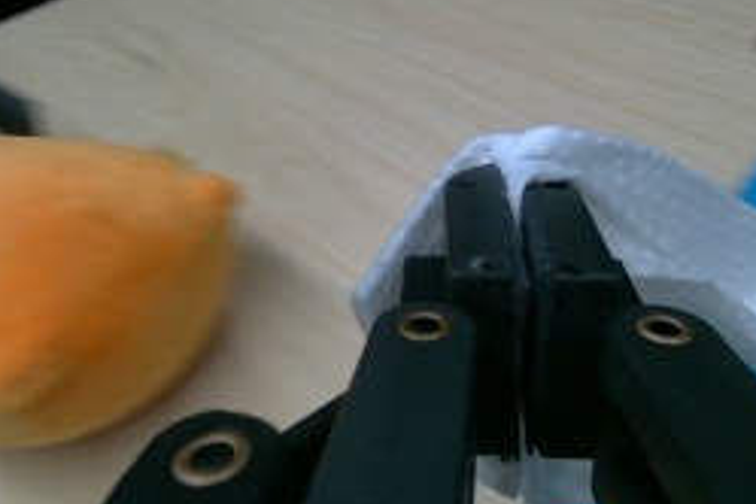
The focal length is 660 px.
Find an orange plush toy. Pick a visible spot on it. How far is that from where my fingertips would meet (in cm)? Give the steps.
Where the fingertips would meet: at (491, 208), depth ≈ 11.2 cm
Orange plush toy: at (25, 305), depth ≈ 20.1 cm
Forward = object depth - fingertip depth = 20.1 - 11.2 = 8.9 cm
Right of the fingertips ≈ -13.6 cm
Down from the fingertips ≈ 3.5 cm
Distance = √(forward² + right² + down²) = √(8.9² + (-13.6)² + 3.5²) = 16.6 cm
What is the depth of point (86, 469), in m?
0.24
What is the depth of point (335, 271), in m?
0.30
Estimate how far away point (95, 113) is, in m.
0.42
